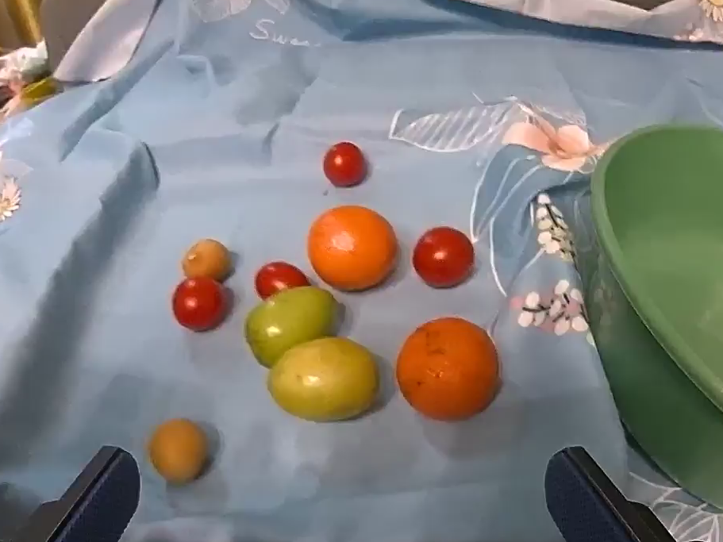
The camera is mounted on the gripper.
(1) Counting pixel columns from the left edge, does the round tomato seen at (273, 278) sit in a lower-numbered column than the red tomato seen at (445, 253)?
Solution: yes
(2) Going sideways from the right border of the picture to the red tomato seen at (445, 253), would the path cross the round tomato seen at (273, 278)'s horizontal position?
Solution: no
